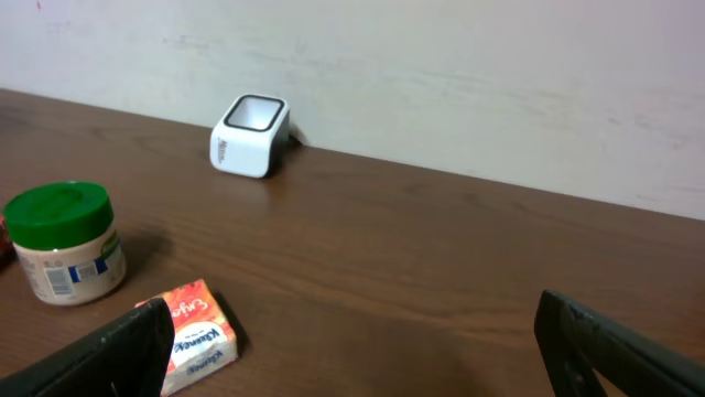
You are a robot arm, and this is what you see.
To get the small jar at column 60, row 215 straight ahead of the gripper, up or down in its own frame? down
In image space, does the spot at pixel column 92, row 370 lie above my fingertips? no
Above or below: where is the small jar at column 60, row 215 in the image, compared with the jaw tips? above
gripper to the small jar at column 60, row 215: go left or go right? left
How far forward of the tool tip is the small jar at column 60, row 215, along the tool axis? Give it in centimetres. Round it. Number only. 15
